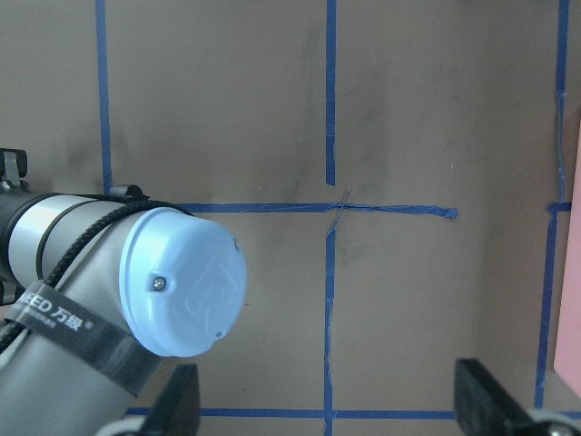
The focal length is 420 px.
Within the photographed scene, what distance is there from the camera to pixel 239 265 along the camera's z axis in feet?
0.828

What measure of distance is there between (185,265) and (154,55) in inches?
11.99

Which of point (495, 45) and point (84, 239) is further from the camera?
point (495, 45)

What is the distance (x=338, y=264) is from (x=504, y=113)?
9.16 inches

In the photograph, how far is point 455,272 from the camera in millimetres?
457

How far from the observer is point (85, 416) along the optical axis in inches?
8.53

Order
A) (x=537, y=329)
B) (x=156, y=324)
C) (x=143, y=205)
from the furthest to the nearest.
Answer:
(x=537, y=329), (x=143, y=205), (x=156, y=324)

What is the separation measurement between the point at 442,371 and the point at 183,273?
365 millimetres

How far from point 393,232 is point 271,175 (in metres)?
0.144

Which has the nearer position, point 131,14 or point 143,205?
point 143,205

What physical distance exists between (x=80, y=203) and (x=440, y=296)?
36.7 centimetres

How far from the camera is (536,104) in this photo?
16.97 inches

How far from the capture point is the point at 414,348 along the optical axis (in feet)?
1.540

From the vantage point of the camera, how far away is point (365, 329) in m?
0.469

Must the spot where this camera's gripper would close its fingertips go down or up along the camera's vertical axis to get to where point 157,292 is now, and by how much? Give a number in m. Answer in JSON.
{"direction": "up", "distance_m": 0.021}

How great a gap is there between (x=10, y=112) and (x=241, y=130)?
251mm

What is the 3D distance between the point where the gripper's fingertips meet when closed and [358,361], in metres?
0.336

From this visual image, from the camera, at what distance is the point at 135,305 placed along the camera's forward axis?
21.7cm

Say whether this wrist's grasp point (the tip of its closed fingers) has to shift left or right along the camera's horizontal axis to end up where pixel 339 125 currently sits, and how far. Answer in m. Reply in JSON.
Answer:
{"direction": "right", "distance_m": 0.038}

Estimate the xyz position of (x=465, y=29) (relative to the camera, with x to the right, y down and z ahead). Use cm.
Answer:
(17.5, -19.2, 42.5)

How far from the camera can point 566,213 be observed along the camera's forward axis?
444 mm

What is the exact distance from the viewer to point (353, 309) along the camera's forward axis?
467mm

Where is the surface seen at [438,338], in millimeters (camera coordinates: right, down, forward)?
(163, 132, 467)

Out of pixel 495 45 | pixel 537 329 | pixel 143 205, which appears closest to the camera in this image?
pixel 143 205

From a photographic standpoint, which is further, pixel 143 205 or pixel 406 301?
pixel 406 301

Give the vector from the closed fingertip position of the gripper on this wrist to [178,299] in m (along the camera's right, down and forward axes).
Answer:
(-0.072, -0.016, 0.060)

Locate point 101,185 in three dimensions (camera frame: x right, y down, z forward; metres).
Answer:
(-0.207, -0.037, 0.459)
